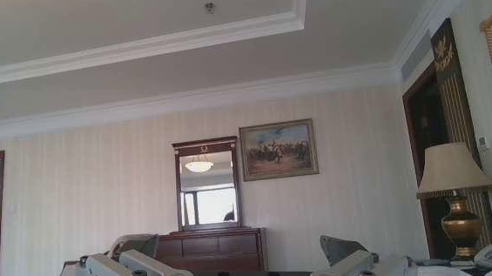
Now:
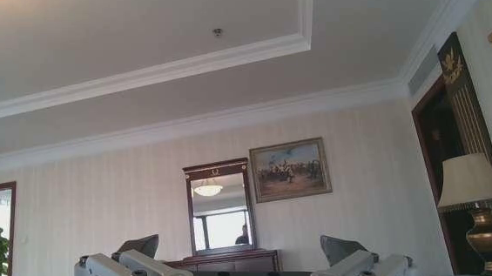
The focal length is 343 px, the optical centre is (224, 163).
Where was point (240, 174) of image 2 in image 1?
[229, 152]
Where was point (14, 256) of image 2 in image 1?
[3, 225]
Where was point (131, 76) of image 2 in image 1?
[121, 48]
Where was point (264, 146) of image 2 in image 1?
[254, 125]
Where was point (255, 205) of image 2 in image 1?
[242, 183]
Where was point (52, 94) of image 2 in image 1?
[40, 64]
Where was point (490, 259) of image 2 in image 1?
[461, 245]
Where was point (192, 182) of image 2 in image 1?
[182, 158]
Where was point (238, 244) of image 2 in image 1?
[224, 220]
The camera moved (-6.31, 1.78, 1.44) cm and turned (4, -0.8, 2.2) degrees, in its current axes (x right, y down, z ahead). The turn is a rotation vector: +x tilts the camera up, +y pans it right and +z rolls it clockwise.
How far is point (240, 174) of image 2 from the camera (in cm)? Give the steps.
Same point in image 1: (229, 152)
Lens distortion: small
Corrected for the turn = (229, 152) rotated by (-4, 0.8, -2.2) degrees = (234, 176)
Disparity in x = 234 - 240 = -6 px, too small to triangulate
Depth ≈ 359.0 cm
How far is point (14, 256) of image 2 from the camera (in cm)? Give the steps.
Same point in image 1: (3, 225)
Lens distortion: small
Corrected for the turn = (3, 225) rotated by (-4, 0.8, -2.2) degrees = (9, 258)
Disparity in x = 9 - 14 = -5 px, too small to triangulate
Depth ≈ 397.0 cm
